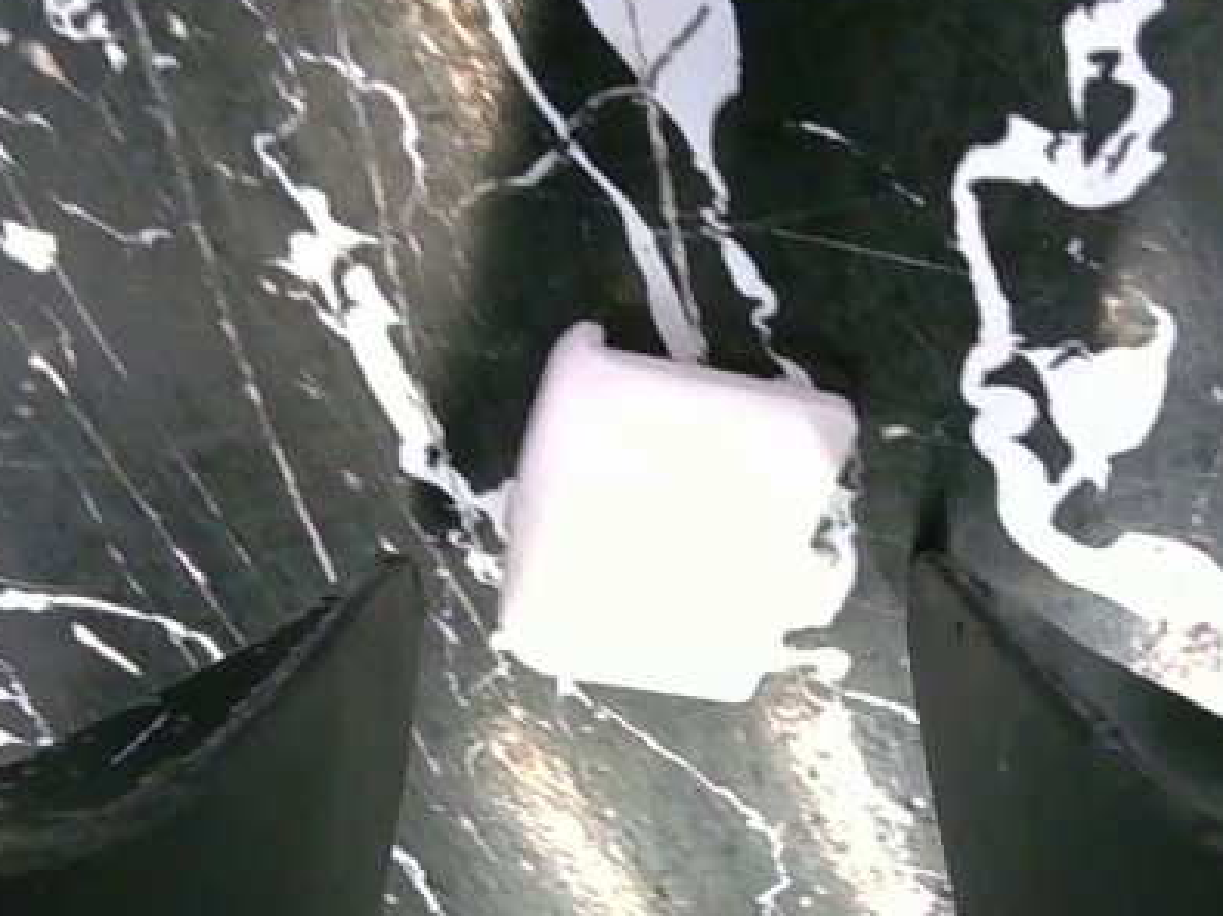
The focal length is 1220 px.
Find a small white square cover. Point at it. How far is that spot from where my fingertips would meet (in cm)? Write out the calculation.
Where the fingertips would meet: pixel (669, 595), depth ~ 14.9 cm
Small white square cover: pixel (676, 484), depth ~ 14.0 cm
Forward = object depth - fingertip depth = 14.0 - 14.9 = -0.9 cm
Right of the fingertips ~ 0.1 cm
Down from the fingertips ~ -1.4 cm
Straight-line distance = sqrt(forward**2 + right**2 + down**2) = sqrt((-0.9)**2 + 0.1**2 + (-1.4)**2) = 1.7 cm
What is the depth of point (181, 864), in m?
0.07
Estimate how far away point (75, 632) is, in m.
0.18
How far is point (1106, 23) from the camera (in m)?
0.11
